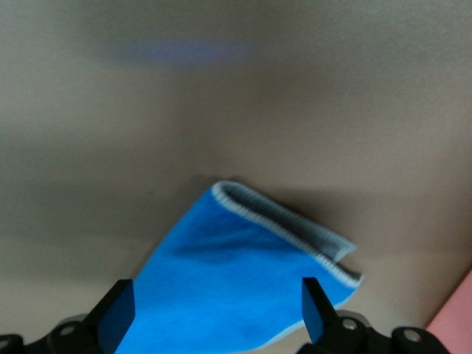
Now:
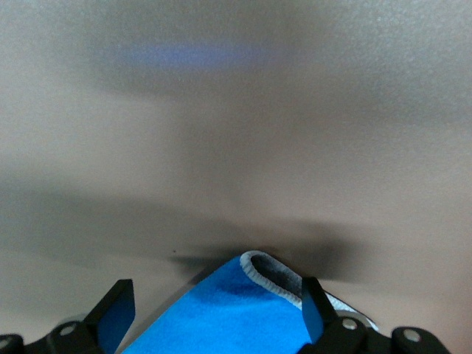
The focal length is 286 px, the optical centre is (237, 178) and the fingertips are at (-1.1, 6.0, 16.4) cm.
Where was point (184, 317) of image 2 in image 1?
[170, 255]
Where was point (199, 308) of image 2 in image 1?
[182, 244]
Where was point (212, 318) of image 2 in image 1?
[196, 253]
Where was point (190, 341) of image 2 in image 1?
[180, 279]
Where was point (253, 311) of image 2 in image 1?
[235, 242]
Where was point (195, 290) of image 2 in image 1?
[176, 228]
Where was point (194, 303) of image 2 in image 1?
[177, 240]
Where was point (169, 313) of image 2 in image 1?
[155, 254]
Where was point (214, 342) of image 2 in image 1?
[203, 278]
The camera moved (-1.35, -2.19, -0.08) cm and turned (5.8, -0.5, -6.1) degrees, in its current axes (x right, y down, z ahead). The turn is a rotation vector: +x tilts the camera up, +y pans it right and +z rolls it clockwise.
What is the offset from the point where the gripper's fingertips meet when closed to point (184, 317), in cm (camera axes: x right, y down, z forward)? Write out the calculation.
Match in image 1: (170, 255)
Lens distortion: small
With the camera's turn undone = (170, 255) rotated by (-5.8, 0.5, 6.1) degrees = (161, 279)
Parallax in y = 279 - 317 = -38 px
Pixels from centre = 279 - 178 = 101 px
Depth = (focal length · move down - pixels from centre · move ahead) / parallax = (286 · (-2.19) - 101 · (-0.08)) / (-38) = (-626.34 - (-8.08)) / (-38) = -618.26 / (-38) = 16.3 cm
Right of the camera = (x - centre x) · depth / focal length = (184 - 237) · 16.3 / 286 = -3.0 cm
Down from the camera = (y - centre y) · depth / focal length = (317 - 178) · 16.3 / 286 = 7.9 cm
From the fingertips = (right, down, depth) - fingertips = (-3.0, 7.9, 16.3) - (-1.1, 6.0, 16.4) = (-1.9, 1.9, -0.1) cm
Between the fingers? no
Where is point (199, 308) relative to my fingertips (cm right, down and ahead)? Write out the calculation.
Match in image 1: (182, 244)
Lens distortion: small
With the camera's turn undone = (182, 244) rotated by (-5.8, 0.5, 6.1) degrees = (175, 269)
Parallax in y = 269 - 308 = -39 px
Pixels from centre = 269 - 178 = 91 px
Depth = (focal length · move down - pixels from centre · move ahead) / parallax = (286 · (-2.19) - 91 · (-0.08)) / (-39) = (-626.34 - (-7.28)) / (-39) = -619.06 / (-39) = 15.9 cm
Right of the camera = (x - centre x) · depth / focal length = (199 - 237) · 15.9 / 286 = -2.1 cm
Down from the camera = (y - centre y) · depth / focal length = (308 - 178) · 15.9 / 286 = 7.2 cm
From the fingertips = (right, down, depth) - fingertips = (-2.1, 7.2, 15.9) - (-1.1, 6.0, 16.4) = (-1.0, 1.2, -0.5) cm
Between the fingers? maybe
